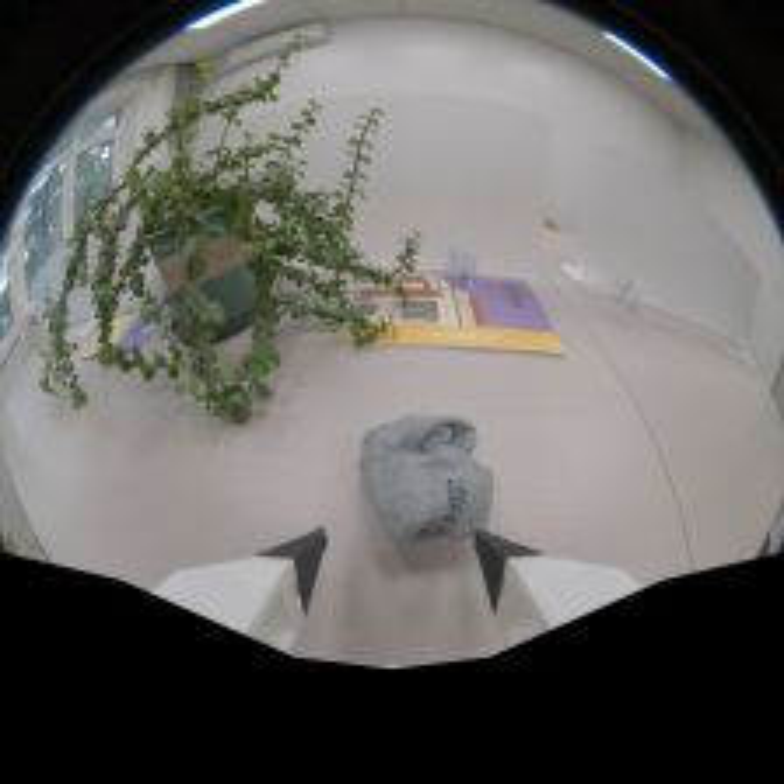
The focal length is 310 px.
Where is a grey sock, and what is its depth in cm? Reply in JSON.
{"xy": [421, 474], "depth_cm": 16.7}
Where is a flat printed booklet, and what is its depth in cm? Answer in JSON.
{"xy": [474, 316], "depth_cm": 37.2}
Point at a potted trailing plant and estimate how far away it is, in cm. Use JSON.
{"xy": [211, 281], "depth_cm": 29.9}
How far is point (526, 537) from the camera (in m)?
0.179
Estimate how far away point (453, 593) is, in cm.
15.6
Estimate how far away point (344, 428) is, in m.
0.252
